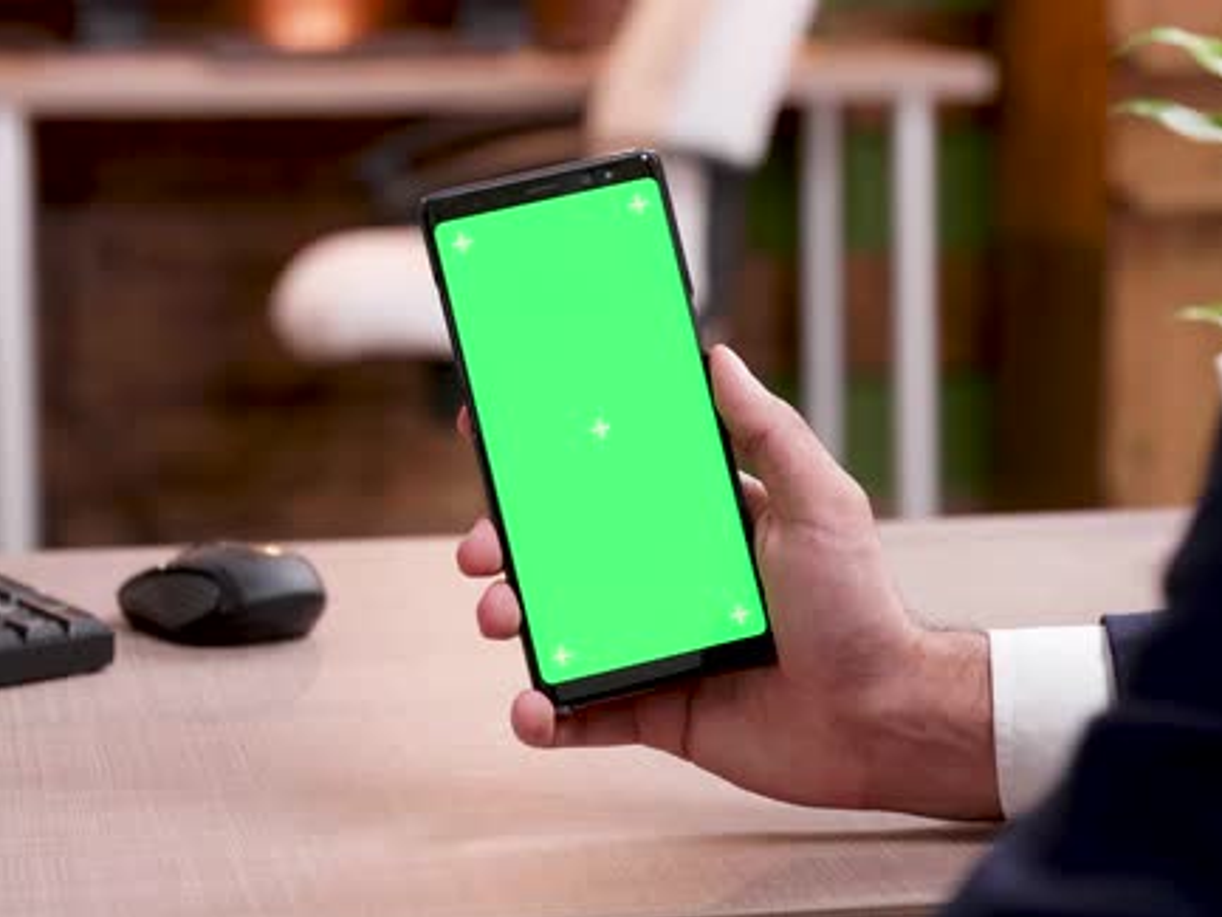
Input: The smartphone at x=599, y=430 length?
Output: Approx. 0.6 ft.
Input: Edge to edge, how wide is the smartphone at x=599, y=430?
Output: Approx. 0.3 ft.
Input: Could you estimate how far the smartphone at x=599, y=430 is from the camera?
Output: Approx. 5.0 ft.
